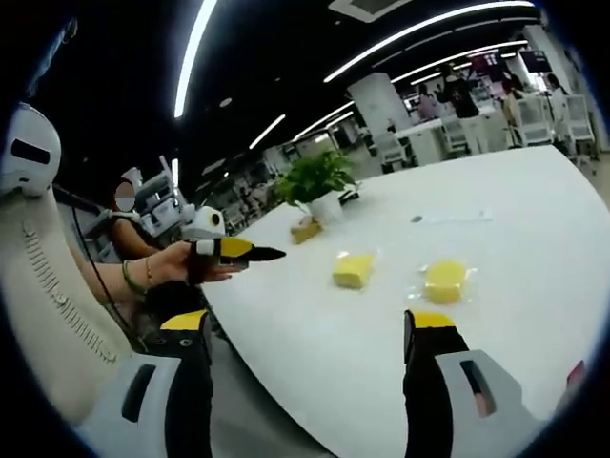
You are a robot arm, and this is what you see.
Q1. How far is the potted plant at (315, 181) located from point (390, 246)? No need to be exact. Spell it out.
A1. Forty-three centimetres

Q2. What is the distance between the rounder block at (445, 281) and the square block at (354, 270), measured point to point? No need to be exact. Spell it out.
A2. Twenty-two centimetres

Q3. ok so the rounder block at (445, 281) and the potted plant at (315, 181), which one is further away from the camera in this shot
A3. The potted plant

